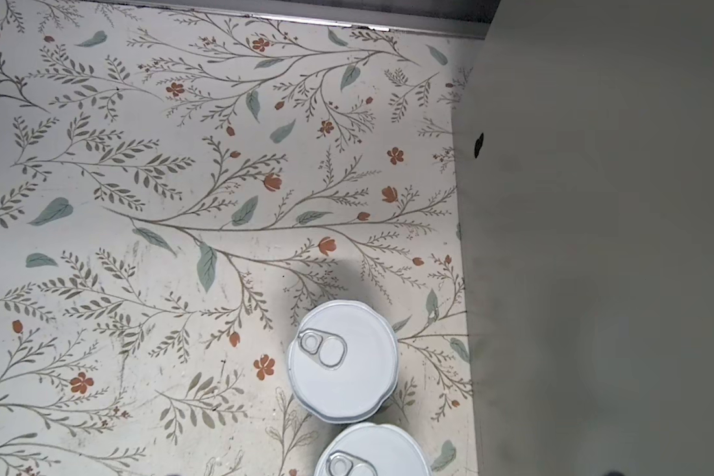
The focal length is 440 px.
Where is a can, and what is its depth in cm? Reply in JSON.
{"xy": [344, 345], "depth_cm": 29.2}
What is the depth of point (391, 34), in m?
0.469
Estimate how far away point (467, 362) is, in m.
0.361
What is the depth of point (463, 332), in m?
0.369
